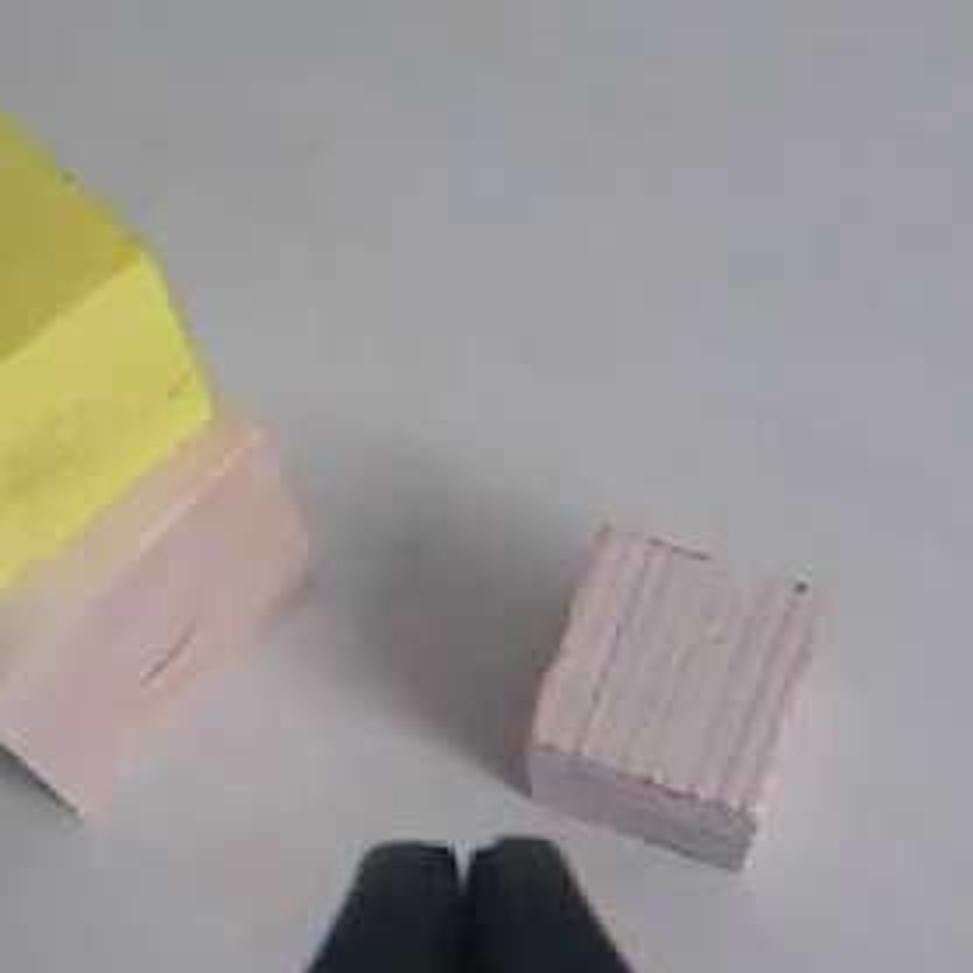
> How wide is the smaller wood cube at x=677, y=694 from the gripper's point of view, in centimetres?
My estimate is 4.8 cm.
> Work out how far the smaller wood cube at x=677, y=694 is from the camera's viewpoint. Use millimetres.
That's 346 mm.
